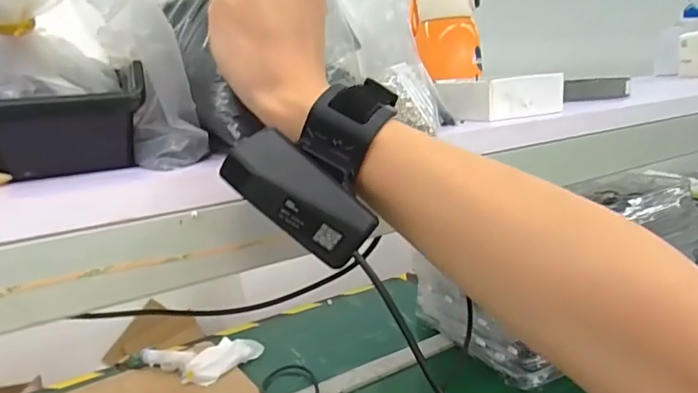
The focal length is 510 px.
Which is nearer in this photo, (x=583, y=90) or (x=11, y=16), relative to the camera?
(x=11, y=16)

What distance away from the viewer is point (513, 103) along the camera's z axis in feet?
1.37

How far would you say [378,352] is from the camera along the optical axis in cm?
98.4

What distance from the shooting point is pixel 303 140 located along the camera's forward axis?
252 mm

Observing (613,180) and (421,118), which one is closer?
(421,118)

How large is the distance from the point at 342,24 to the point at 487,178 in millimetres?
180

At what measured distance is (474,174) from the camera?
23.2 cm

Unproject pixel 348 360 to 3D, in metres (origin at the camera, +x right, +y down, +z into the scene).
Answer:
(-0.001, 0.311, 0.968)

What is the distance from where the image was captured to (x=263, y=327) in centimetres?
108.9

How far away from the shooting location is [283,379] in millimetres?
884

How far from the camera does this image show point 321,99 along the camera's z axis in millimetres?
251

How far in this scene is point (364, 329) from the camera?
3.521 feet

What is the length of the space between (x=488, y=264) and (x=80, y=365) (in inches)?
75.70

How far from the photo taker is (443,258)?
240 millimetres

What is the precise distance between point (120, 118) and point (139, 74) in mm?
26

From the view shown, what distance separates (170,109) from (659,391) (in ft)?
0.87

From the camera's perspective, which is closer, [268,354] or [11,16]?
[11,16]

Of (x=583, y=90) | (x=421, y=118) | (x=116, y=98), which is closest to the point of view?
(x=116, y=98)

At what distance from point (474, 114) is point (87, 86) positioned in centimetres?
28.1

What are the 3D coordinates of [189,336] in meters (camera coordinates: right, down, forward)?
(-0.588, 0.517, 1.878)

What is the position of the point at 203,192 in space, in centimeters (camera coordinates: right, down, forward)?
(-7.7, -0.2, 26.9)

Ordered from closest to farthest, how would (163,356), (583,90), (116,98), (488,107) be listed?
1. (116,98)
2. (488,107)
3. (583,90)
4. (163,356)
